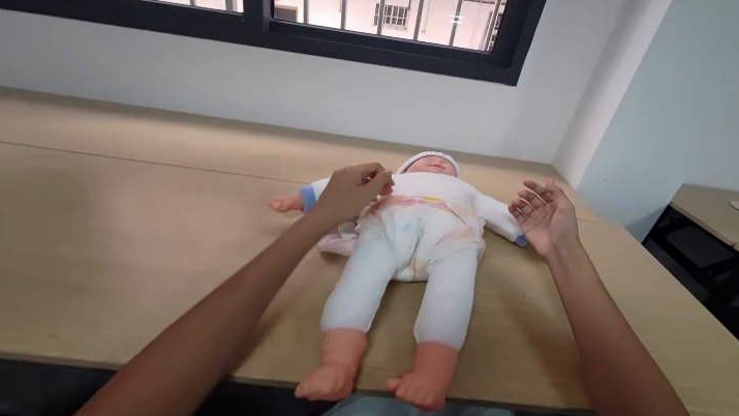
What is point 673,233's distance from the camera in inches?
36.00

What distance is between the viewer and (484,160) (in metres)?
0.946

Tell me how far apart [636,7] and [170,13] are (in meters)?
1.118

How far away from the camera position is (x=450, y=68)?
78.7 cm

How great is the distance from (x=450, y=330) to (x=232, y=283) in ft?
0.675

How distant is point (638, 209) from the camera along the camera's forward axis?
77.4cm

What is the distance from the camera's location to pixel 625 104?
0.586 metres

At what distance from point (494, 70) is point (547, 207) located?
597mm

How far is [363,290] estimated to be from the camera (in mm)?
363

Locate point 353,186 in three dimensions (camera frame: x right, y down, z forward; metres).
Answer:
(-0.017, -0.034, 0.399)

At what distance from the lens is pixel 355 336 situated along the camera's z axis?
1.130 feet

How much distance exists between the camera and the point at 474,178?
2.814ft

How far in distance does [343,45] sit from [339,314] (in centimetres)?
83.7

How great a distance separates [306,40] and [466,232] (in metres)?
0.811

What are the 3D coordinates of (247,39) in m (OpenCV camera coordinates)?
(-0.313, -0.576, 0.847)

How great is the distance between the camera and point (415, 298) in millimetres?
428

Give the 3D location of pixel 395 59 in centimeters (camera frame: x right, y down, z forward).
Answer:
(6.1, -52.2, 80.7)
